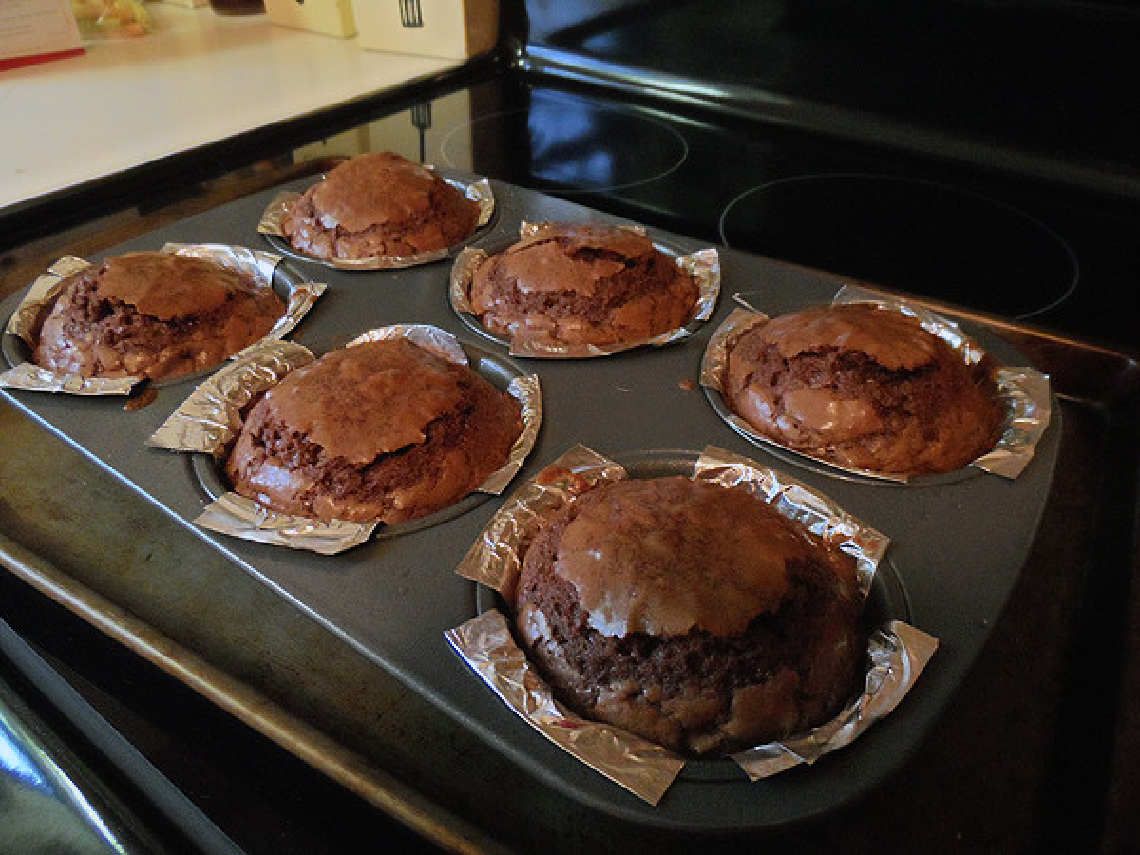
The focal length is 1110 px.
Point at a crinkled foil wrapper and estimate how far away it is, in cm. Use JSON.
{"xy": [616, 743], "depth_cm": 25.3}
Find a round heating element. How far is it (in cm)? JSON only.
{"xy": [907, 240], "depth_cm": 45.3}
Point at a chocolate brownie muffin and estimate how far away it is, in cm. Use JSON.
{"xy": [690, 614], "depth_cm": 26.8}
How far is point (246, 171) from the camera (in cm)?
52.3
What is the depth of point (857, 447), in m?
0.335
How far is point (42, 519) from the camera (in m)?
0.366
